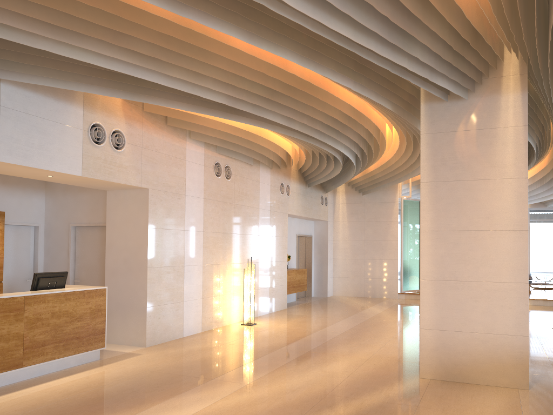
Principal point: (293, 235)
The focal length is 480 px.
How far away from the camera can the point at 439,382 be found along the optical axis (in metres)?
5.91

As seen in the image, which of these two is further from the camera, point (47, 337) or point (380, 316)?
point (380, 316)

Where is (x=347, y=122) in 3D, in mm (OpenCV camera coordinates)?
(931, -1918, 8188)

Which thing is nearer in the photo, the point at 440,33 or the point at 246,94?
the point at 440,33

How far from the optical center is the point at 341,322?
10.7 meters

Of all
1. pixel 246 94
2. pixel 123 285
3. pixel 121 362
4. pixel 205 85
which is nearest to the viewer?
pixel 205 85

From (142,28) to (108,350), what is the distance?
4.92 m

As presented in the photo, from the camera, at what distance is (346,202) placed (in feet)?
55.1

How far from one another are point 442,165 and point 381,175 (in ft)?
25.6

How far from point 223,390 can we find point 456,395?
2632 mm

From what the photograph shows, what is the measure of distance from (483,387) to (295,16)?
462 cm

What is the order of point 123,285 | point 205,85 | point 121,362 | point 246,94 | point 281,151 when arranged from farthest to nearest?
point 281,151
point 123,285
point 121,362
point 246,94
point 205,85

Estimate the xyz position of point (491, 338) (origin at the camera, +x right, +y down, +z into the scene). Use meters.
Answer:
(2.40, 1.25, 5.79)

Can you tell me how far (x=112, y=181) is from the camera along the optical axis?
280 inches

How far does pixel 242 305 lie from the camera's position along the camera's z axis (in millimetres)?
10817

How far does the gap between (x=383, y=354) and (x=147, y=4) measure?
226 inches

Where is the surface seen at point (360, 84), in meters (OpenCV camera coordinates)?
(0.81, -1.81, 5.75)

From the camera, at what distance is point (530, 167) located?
1079 centimetres

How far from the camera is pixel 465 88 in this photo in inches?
233

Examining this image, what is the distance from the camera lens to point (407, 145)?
1110 cm

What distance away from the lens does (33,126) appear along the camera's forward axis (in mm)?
5900

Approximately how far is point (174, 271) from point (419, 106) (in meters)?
4.92

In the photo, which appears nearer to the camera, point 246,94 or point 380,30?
point 380,30
